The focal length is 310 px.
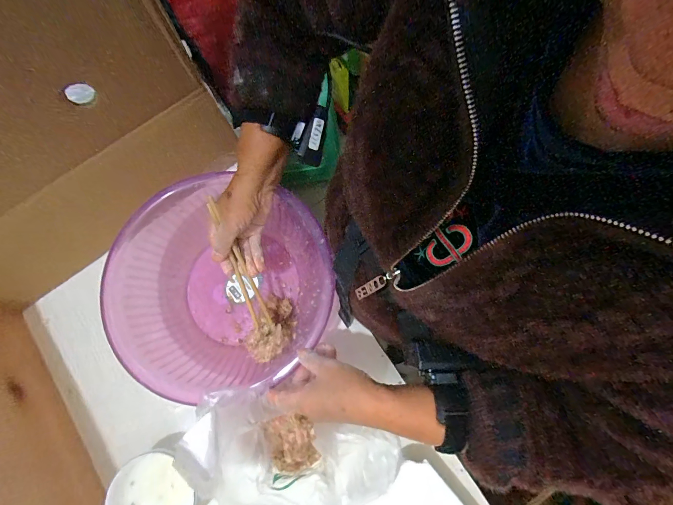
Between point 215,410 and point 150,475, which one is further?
point 150,475

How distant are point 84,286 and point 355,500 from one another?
53.5cm

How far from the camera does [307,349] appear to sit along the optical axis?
39.1 centimetres

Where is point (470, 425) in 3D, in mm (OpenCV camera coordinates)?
(126, 163, 288)

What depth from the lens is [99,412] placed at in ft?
1.587

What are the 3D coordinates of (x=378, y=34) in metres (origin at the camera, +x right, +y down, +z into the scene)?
(0.046, -0.242, 0.340)

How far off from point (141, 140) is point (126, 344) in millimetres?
280

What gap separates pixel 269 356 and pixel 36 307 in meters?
0.404

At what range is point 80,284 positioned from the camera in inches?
20.57

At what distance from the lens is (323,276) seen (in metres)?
0.427

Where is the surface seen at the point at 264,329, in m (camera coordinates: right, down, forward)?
(-0.106, 0.112, 0.444)

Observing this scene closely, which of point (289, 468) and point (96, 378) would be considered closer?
point (289, 468)

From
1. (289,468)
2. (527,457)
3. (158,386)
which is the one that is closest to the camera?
(527,457)

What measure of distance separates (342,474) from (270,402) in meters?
0.122

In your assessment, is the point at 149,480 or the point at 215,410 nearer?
the point at 215,410

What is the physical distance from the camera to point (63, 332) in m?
0.502

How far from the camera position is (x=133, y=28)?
1.106ft

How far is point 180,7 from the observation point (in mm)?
678

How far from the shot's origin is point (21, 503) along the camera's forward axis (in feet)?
1.230

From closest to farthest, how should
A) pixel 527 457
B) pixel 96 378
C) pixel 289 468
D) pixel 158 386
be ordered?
pixel 527 457 → pixel 158 386 → pixel 289 468 → pixel 96 378

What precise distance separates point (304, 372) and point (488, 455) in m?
0.214

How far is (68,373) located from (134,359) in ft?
0.676

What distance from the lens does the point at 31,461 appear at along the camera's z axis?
411mm
